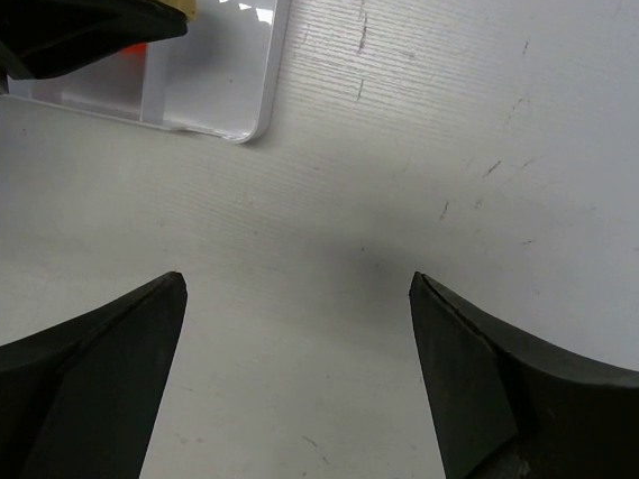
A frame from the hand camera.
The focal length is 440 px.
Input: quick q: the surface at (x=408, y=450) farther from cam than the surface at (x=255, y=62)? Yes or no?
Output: Yes.
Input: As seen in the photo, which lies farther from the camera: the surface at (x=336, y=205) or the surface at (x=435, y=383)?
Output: Probably the surface at (x=336, y=205).
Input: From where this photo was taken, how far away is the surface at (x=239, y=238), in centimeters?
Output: Approximately 34.2 centimeters.
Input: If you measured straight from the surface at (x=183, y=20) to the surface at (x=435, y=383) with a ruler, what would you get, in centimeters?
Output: Around 20.7 centimeters.
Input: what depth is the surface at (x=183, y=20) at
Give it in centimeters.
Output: About 22.0 centimeters.
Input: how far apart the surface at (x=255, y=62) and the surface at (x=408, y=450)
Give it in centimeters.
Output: I'd say 33.5 centimeters.
